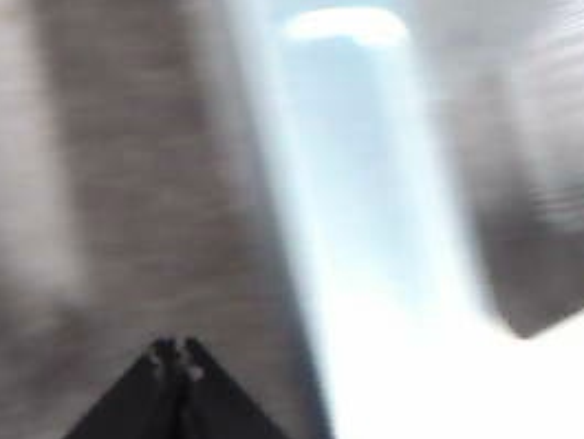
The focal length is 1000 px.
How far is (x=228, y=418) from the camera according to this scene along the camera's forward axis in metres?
0.11

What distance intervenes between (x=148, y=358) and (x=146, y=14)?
67 mm

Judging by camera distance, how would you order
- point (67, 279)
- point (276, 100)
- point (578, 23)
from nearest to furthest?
1. point (276, 100)
2. point (67, 279)
3. point (578, 23)

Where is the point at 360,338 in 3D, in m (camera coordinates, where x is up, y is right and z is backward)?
(-0.014, 0.008, -0.117)

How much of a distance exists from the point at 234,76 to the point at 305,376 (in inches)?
1.38

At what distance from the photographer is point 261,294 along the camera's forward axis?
0.569 ft

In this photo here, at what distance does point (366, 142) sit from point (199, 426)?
0.04 meters

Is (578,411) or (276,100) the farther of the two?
(578,411)

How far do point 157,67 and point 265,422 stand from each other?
0.257 ft

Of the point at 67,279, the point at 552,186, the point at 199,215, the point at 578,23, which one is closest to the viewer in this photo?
the point at 67,279

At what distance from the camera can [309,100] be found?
118mm

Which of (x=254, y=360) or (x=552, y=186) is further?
(x=552, y=186)

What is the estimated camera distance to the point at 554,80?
0.25 meters

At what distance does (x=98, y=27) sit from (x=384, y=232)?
2.50 inches

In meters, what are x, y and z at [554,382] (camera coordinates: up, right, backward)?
(-0.025, 0.040, -0.161)

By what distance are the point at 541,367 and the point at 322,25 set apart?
0.226 ft

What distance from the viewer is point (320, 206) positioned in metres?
0.12

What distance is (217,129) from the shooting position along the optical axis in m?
0.17

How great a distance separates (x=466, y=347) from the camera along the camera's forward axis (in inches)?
5.07

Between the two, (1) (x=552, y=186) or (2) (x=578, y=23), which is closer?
(1) (x=552, y=186)

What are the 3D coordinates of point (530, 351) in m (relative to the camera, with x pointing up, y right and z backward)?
(-0.020, 0.036, -0.160)

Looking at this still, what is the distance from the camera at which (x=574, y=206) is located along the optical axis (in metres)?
0.25

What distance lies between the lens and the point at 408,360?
12.1 centimetres
